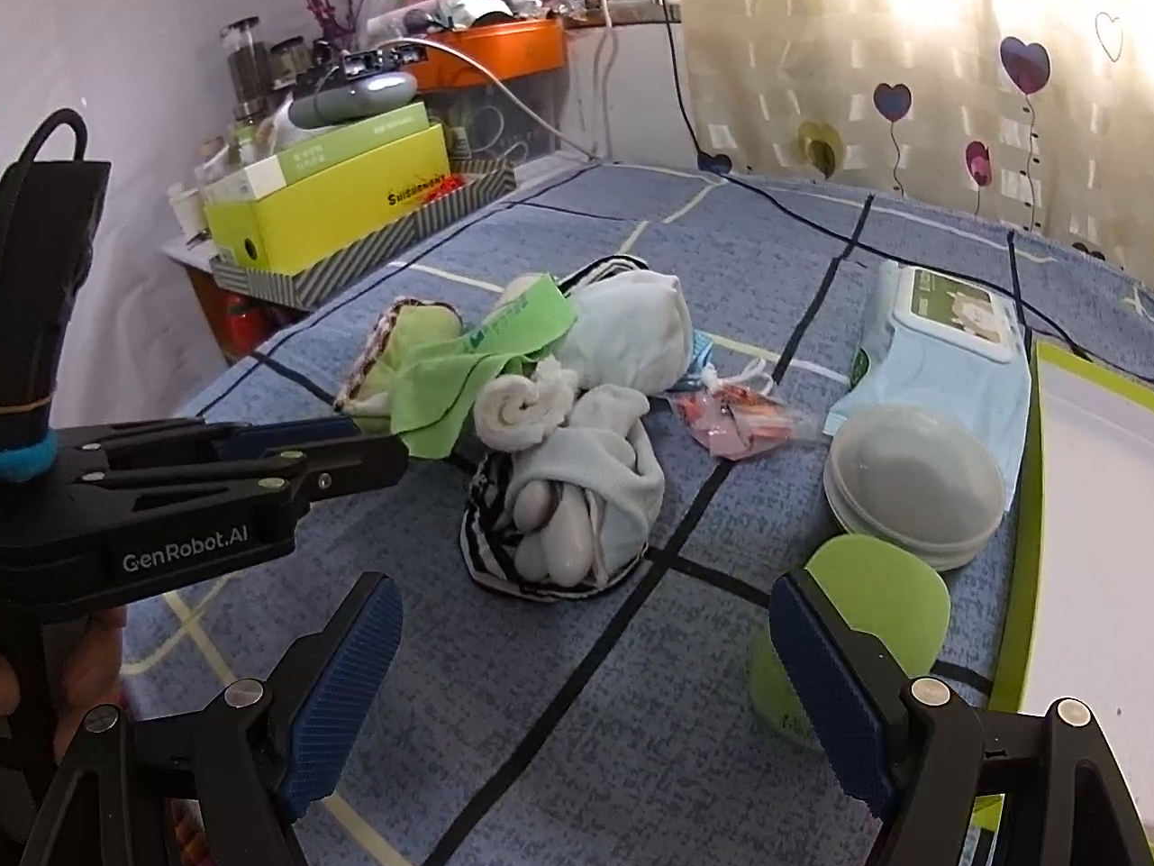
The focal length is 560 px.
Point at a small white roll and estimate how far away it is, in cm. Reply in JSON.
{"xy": [517, 407], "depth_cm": 20.2}
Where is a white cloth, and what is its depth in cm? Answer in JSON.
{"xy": [639, 331], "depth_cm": 23.4}
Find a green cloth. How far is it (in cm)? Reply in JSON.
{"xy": [449, 385], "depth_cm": 24.7}
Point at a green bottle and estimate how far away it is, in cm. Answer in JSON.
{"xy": [887, 586], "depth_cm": 13.6}
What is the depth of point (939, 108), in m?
0.42
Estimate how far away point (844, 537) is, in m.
0.15
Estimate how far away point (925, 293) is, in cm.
23.8
